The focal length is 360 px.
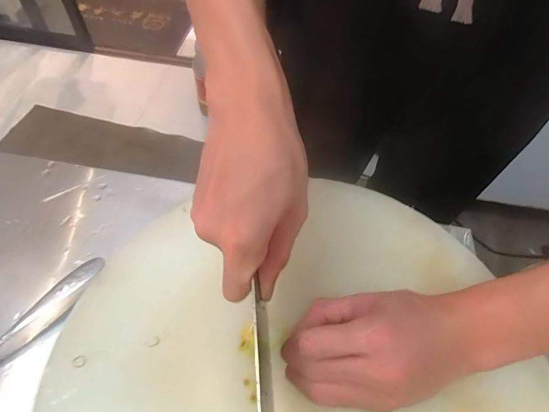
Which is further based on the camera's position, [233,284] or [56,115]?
[56,115]

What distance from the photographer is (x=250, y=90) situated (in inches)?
9.66

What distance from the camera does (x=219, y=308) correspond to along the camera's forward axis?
1.071 feet

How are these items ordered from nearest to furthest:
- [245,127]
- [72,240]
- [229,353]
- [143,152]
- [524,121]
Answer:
[245,127] < [229,353] < [72,240] < [524,121] < [143,152]

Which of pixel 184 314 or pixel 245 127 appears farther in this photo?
pixel 184 314

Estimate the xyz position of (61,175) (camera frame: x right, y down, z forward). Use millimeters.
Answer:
(-264, -38, 449)

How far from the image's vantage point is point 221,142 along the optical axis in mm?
250

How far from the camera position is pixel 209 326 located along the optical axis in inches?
12.64

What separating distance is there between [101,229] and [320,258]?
24.5cm

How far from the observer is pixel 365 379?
0.236 meters

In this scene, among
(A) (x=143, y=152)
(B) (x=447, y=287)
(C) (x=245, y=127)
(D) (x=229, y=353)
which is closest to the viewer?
(C) (x=245, y=127)

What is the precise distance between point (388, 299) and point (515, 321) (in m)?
0.090

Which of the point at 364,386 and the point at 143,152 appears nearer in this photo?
the point at 364,386

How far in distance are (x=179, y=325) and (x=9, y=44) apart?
2.435 meters

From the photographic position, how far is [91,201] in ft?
1.389

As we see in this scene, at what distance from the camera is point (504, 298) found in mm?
260

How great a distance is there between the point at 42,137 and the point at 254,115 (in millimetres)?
1691

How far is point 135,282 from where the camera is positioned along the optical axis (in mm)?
347

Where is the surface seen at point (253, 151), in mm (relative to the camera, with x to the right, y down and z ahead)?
(-13, -35, 231)

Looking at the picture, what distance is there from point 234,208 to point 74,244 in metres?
0.258

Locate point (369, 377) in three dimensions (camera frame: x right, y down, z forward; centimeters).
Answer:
(6.3, 11.3, 23.4)

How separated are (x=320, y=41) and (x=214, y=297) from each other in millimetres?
351

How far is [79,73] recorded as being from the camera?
186.4 cm
